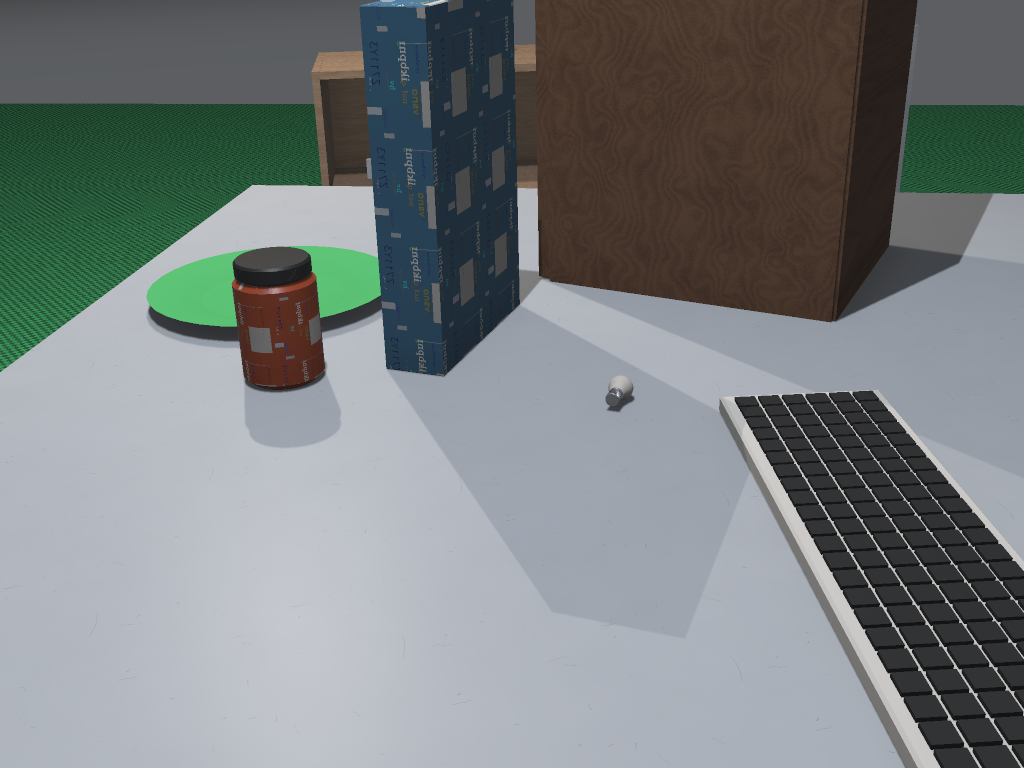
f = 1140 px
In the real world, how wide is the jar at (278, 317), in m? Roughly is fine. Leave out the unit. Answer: 0.07
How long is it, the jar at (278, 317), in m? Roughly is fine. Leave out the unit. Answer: 0.12
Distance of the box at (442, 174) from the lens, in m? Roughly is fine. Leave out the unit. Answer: 0.94
